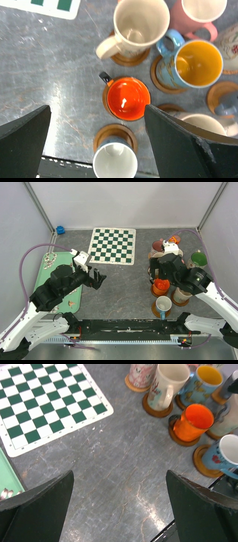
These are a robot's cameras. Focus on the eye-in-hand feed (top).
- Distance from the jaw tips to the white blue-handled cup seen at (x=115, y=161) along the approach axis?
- approximately 0.021 m
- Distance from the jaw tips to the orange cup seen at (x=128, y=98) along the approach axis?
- approximately 0.140 m
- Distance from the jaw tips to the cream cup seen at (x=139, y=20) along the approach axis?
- approximately 0.251 m
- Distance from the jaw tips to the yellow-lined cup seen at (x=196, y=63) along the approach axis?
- approximately 0.180 m
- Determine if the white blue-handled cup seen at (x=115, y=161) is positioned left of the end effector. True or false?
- false
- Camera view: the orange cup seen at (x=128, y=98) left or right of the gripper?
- right
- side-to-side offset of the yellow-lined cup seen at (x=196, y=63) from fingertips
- right by 0.212 m
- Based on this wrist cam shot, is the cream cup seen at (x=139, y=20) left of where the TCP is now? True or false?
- false
